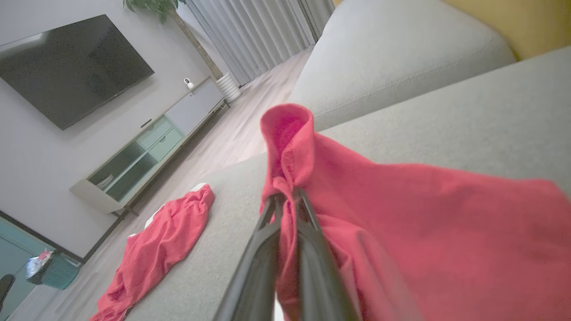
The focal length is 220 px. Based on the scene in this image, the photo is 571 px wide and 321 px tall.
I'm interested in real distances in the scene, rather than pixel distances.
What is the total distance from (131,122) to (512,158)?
2.960 meters

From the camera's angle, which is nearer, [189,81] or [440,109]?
[440,109]

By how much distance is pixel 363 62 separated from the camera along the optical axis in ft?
1.853

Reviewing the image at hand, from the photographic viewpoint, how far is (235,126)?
7.534 feet

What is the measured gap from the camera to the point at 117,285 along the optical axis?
1.157 ft

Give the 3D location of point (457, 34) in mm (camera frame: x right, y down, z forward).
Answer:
(363, -305, 448)

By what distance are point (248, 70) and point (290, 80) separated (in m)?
1.811

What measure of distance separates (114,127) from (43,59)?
748 millimetres

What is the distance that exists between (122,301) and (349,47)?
865 mm

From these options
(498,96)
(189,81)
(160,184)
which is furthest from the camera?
(189,81)

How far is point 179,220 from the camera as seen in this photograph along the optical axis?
1.228ft

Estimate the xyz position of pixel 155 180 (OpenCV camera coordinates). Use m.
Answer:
(-1.504, 0.023, 2.506)

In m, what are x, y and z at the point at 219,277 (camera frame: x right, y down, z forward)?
(-0.082, 0.122, 0.268)

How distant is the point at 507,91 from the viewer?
0.230 m

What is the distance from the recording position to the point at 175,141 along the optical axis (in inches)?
94.03

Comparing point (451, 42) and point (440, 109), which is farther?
point (451, 42)

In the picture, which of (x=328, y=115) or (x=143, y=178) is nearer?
(x=328, y=115)

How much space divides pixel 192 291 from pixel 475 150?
13.81 inches

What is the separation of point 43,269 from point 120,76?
1922mm

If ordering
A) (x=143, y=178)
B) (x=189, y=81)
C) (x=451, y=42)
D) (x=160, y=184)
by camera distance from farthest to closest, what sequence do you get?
(x=189, y=81), (x=160, y=184), (x=143, y=178), (x=451, y=42)

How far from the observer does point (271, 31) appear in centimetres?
337.9

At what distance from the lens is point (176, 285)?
1.009 ft

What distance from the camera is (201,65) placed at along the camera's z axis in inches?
133.67
